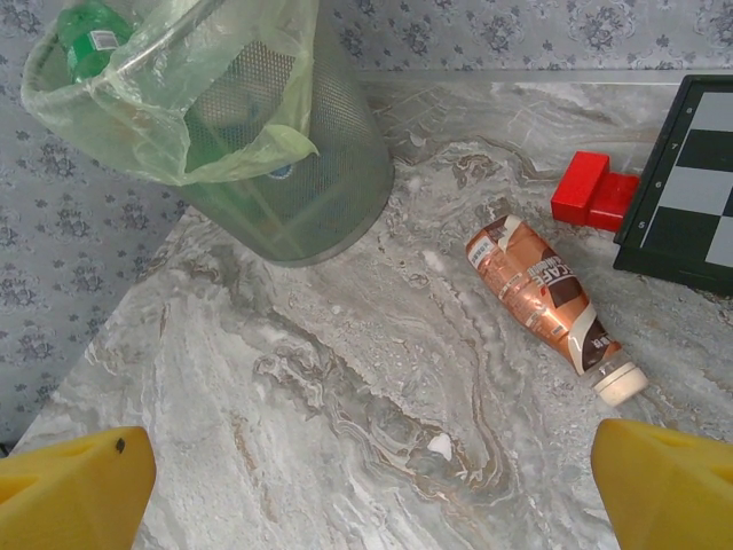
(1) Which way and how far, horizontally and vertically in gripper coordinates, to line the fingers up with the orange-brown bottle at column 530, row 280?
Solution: The in-plane displacement from the gripper axis to the orange-brown bottle at column 530, row 280 amounts to 12.4 centimetres to the right and 7.6 centimetres down.
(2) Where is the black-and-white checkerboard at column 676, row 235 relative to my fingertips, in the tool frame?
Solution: Move the gripper 22.7 centimetres to the right, 4.0 centimetres down and 23.7 centimetres forward.
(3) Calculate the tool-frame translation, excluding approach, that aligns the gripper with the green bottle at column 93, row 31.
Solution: The in-plane displacement from the gripper axis to the green bottle at column 93, row 31 amounts to 22.3 centimetres to the left and 9.8 centimetres up.
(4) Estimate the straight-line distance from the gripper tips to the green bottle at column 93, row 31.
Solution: It's 42.0 centimetres.
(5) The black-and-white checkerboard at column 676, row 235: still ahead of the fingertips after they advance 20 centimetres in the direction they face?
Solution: Yes.
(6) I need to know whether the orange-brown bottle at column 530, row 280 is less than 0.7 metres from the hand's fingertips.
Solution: Yes.
